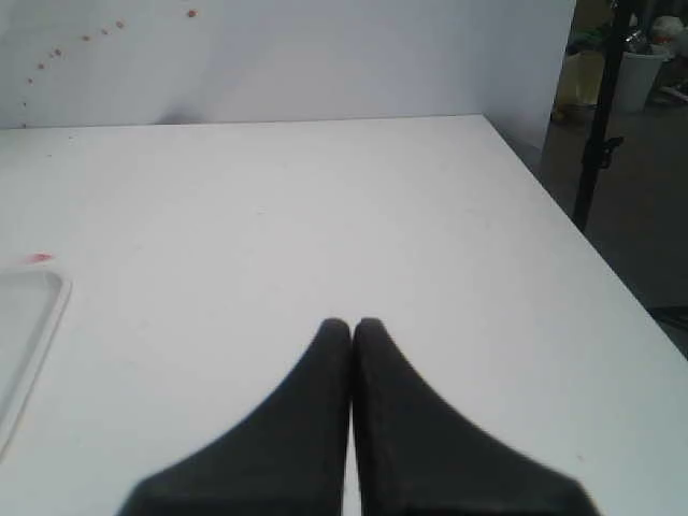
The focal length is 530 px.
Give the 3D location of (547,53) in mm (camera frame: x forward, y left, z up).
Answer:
(704, -270, 240)

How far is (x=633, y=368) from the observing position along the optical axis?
0.358 m

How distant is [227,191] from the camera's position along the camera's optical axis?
1.826 ft

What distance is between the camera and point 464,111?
74.4cm

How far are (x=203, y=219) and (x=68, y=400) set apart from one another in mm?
217

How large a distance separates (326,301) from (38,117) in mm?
518

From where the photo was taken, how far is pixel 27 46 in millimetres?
639

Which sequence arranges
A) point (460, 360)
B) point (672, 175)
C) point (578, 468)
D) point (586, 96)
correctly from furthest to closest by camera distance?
1. point (586, 96)
2. point (672, 175)
3. point (460, 360)
4. point (578, 468)

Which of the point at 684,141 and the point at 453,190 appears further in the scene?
the point at 684,141

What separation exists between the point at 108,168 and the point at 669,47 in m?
2.903

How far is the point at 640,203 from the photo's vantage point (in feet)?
6.196

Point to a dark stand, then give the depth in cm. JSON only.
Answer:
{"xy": [599, 119], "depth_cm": 83.6}

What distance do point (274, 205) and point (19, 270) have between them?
0.738 ft

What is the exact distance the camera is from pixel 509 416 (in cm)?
32.2

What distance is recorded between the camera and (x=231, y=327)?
385mm

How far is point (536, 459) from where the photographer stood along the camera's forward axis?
298 mm

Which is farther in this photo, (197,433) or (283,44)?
(283,44)

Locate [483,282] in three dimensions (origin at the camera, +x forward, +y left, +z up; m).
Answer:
(0.432, -0.114, -0.038)
